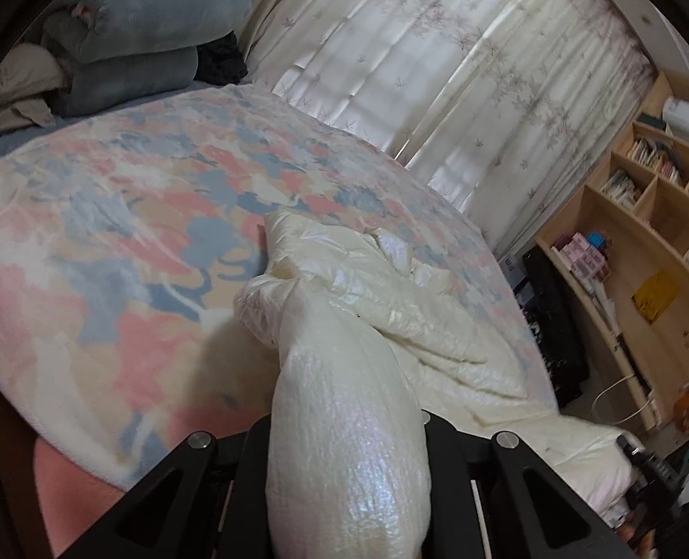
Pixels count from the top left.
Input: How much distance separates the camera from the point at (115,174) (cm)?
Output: 34.1 centimeters
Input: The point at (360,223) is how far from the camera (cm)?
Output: 70.0 centimeters
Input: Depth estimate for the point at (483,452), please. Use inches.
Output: 2.7 inches
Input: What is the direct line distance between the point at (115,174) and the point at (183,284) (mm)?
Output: 261 millimeters
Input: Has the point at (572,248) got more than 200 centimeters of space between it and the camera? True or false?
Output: false
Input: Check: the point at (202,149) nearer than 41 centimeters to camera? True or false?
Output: false
